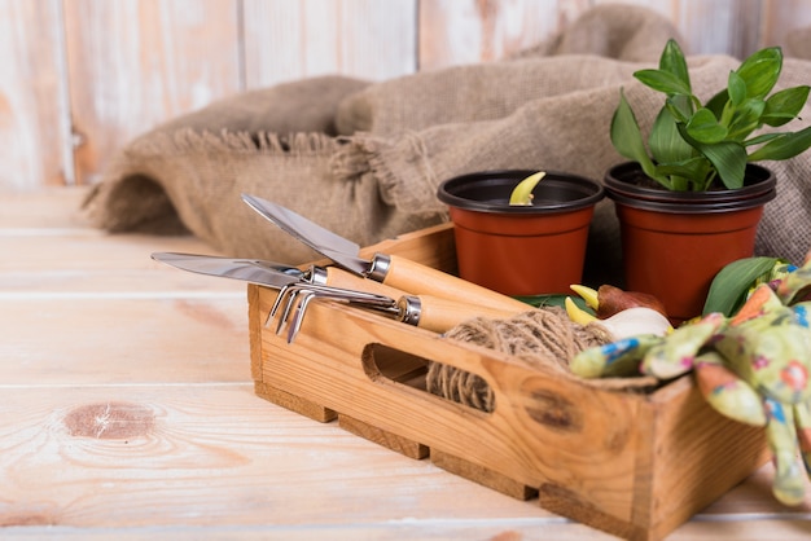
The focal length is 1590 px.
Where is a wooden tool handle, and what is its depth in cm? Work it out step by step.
Pixel: (446, 286)
Opposite edges: (388, 271), (529, 308)
Span in pixels = √((529 - 388)² + (308 - 271)²) = 146 px
Actual span ≈ 9.2 cm
Distance from the camera = focal length · actual span / span in pixels = 1590 · 9.2 / 146 = 100.2 cm
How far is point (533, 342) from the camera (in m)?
0.906
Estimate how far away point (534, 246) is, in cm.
103.7
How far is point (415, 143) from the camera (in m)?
1.201
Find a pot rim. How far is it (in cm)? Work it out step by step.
Pixel: (691, 198)
Opposite edges: (605, 192), (775, 194)
Span in pixels = √((775 - 605)² + (194 - 192)²) = 170 px
Actual span ≈ 10.8 cm
Distance from the camera = focal length · actual span / span in pixels = 1590 · 10.8 / 170 = 101.0 cm
